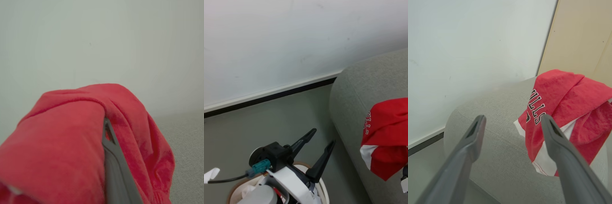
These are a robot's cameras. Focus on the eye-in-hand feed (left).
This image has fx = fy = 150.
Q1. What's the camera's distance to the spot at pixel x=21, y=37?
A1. roughly 22.4 in

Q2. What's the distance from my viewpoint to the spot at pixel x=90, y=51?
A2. roughly 24.1 in

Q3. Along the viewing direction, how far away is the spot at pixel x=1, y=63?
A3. roughly 23.1 in

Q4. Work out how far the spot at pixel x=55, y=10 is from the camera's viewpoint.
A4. roughly 21.8 in

